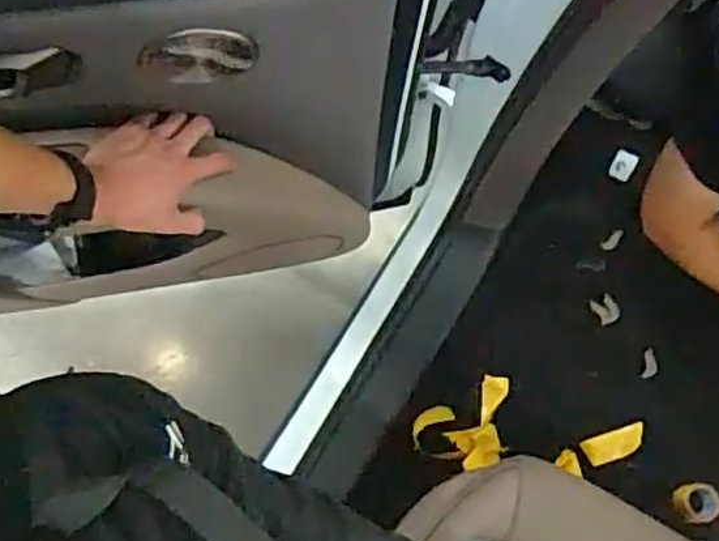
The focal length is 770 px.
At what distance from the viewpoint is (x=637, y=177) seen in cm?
119.9

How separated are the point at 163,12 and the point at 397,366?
0.724m

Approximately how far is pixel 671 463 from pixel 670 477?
0.021 m

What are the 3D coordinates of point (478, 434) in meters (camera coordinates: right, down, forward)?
(0.163, 0.226, 1.071)

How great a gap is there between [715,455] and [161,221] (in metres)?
0.891

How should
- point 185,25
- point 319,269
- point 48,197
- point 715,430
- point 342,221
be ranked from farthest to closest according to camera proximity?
point 319,269 → point 715,430 → point 342,221 → point 48,197 → point 185,25

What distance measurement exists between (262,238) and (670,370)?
2.144 ft

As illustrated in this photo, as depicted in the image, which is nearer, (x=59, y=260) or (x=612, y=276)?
(x=59, y=260)

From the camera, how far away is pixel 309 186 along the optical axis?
2.844 feet

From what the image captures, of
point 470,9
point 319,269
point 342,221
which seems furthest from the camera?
point 319,269

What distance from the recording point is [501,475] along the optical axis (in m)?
0.783

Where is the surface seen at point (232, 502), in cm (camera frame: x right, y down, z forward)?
(-9.3, 16.9, 56.3)

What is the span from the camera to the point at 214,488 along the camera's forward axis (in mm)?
558

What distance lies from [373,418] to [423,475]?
0.108 meters

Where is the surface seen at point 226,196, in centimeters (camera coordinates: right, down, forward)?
(-13.1, -7.3, 76.0)

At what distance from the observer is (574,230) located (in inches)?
47.70

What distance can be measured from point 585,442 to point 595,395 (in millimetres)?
73

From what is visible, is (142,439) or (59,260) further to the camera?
(59,260)

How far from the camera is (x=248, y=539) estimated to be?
1.838 feet

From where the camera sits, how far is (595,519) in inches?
30.58

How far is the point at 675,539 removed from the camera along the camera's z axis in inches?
30.54

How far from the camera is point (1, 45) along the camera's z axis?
50.7 centimetres

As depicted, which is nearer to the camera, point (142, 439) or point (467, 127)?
point (142, 439)
